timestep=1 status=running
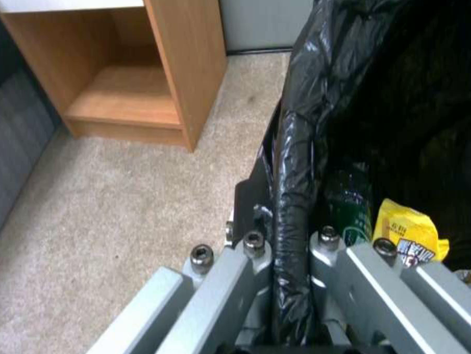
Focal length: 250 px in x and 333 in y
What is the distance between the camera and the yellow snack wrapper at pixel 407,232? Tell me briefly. Close to 238 mm.
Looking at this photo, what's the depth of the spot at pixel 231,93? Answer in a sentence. The camera is 750 mm from the spot at pixel 231,93.
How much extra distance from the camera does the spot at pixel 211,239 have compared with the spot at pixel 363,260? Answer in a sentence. It's 409 mm deeper.
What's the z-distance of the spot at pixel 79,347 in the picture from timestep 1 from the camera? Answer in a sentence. The camera is 411 mm from the spot at pixel 79,347 in the picture from timestep 1.
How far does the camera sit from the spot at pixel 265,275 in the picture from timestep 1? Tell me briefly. Roughly 91 mm from the viewpoint.
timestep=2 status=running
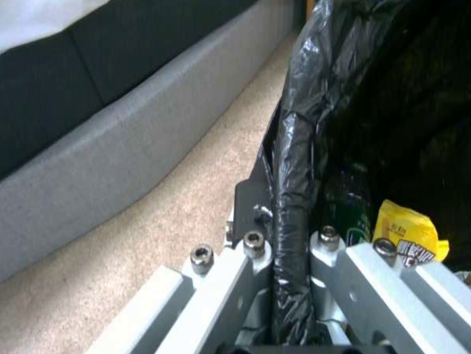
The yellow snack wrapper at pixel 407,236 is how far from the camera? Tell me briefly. 239 mm.
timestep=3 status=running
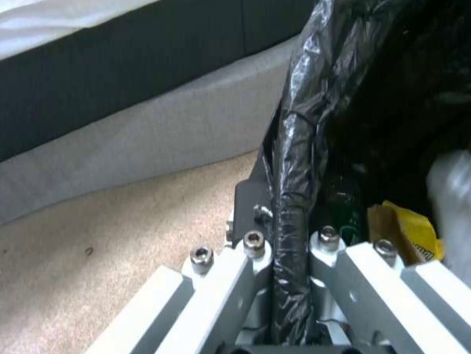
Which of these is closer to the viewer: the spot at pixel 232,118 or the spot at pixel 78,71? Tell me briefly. Closer: the spot at pixel 78,71
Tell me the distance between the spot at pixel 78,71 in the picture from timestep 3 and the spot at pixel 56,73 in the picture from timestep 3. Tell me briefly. Close to 29 mm.
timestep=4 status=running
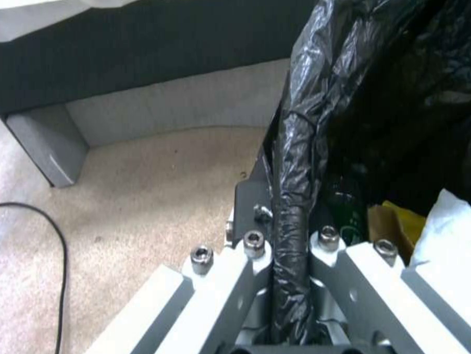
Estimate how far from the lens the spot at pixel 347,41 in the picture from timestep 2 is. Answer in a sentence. Its depth is about 105 mm.
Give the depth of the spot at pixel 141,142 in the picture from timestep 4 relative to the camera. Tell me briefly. 693 mm or so.
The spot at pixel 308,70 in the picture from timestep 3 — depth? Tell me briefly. About 104 mm.
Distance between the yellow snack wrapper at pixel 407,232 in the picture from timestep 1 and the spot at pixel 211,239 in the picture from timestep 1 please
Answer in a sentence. The distance is about 328 mm.
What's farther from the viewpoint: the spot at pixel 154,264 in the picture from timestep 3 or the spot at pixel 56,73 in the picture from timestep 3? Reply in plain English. Probably the spot at pixel 154,264 in the picture from timestep 3.
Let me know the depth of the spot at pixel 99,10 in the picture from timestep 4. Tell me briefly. 400 mm or so.
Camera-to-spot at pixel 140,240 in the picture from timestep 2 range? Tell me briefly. 533 mm from the camera.
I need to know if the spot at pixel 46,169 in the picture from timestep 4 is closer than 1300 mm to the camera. Yes.
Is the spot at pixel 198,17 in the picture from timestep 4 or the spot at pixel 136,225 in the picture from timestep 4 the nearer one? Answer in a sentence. The spot at pixel 198,17 in the picture from timestep 4 is closer to the camera.
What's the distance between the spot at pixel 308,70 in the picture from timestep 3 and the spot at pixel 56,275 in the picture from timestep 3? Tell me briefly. Roughly 577 mm in a straight line.
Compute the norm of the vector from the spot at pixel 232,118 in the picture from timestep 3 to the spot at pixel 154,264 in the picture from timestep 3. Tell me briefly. approx 278 mm
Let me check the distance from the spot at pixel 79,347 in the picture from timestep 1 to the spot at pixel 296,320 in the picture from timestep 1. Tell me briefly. Somewhere around 458 mm.
